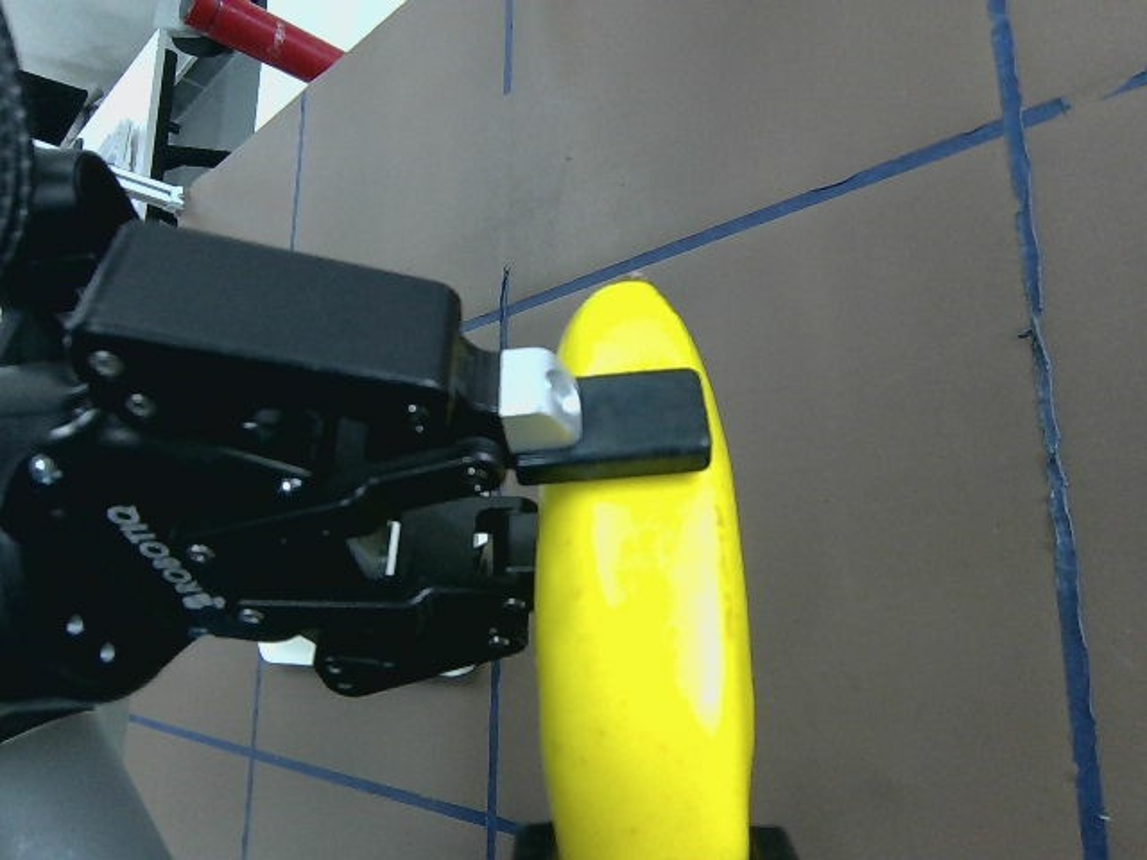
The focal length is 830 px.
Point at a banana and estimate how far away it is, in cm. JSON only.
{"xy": [642, 619], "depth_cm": 14.4}
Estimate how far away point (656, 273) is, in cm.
58.0
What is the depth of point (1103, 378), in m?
0.38
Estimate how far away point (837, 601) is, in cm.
44.9
